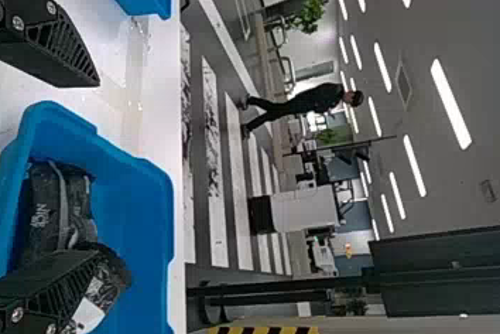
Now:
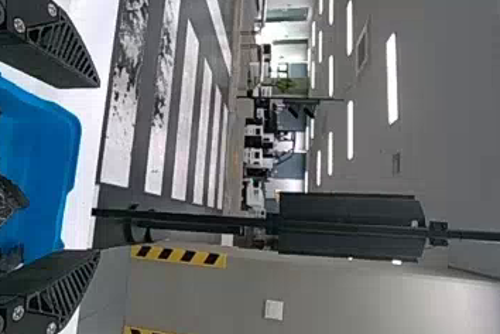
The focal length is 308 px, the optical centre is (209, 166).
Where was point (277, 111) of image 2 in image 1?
[326, 162]
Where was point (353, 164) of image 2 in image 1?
[430, 201]
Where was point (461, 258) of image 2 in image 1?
out of view
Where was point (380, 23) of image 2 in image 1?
[415, 54]
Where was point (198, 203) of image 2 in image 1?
[267, 271]
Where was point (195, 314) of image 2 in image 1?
out of view
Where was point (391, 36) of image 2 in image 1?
[434, 62]
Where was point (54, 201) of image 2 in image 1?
[156, 275]
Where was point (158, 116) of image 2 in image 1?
[214, 186]
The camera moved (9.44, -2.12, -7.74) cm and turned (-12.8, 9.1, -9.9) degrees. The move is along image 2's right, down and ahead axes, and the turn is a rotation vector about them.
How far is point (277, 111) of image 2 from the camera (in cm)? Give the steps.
Match in image 1: (326, 162)
Lens distortion: small
With the camera's turn undone = (326, 162) rotated by (12.8, -9.1, 9.9) degrees = (280, 110)
Disparity in x = 280 - 277 = 3 px, too small to triangulate
Depth by eye ≈ 1021.6 cm
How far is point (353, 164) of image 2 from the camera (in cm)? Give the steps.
Match in image 1: (430, 201)
Lens distortion: small
With the camera's turn undone = (430, 201) rotated by (12.8, -9.1, 9.9) degrees = (359, 162)
Disparity in x = 359 - 353 = 6 px, too small to triangulate
Depth by eye ≈ 636.7 cm
